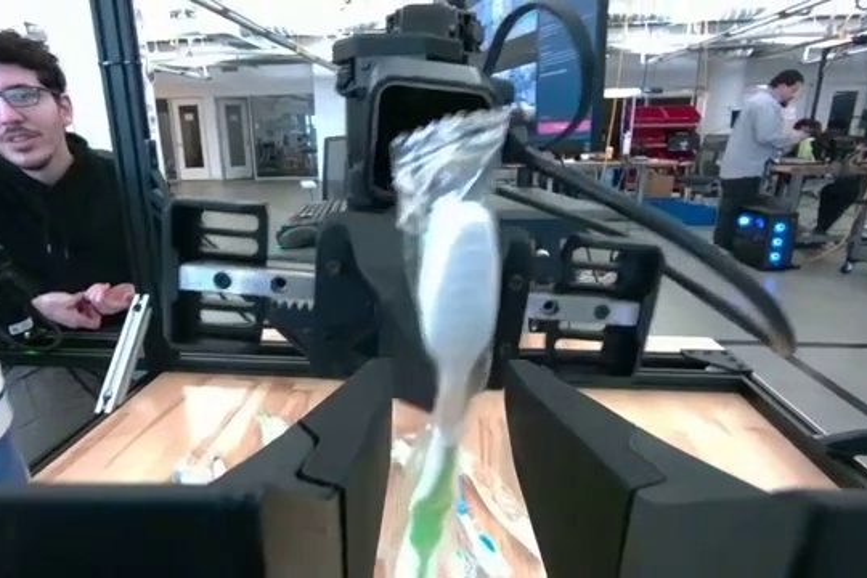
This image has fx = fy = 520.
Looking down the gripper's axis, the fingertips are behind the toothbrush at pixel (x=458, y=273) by 1.2 centimetres.
